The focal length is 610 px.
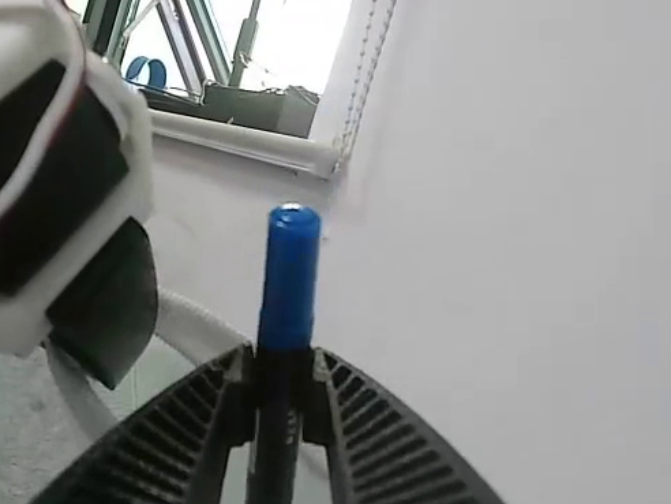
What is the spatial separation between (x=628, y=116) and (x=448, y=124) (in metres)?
0.135

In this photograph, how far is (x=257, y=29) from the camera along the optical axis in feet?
2.794

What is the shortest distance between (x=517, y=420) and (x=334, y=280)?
0.634 ft

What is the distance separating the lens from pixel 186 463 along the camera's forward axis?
9.5 centimetres

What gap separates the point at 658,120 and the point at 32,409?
49.4 cm

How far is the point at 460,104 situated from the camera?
0.501 m

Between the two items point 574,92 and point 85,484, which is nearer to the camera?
point 85,484

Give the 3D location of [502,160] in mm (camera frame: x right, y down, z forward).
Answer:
(126, -69, 469)

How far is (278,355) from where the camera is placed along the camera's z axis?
0.128m

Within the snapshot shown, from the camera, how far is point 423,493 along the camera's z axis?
89mm

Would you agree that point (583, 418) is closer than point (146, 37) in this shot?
Yes

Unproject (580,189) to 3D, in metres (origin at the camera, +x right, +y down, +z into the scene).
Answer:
(0.168, -0.043, 0.429)

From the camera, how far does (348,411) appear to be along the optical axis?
0.108m

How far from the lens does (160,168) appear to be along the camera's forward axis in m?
0.753

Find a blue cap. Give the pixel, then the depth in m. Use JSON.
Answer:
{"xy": [289, 280], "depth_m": 0.125}

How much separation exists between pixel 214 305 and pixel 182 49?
66.6 cm

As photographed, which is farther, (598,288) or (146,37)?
(146,37)

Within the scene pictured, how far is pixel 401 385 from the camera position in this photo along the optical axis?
48.6 cm
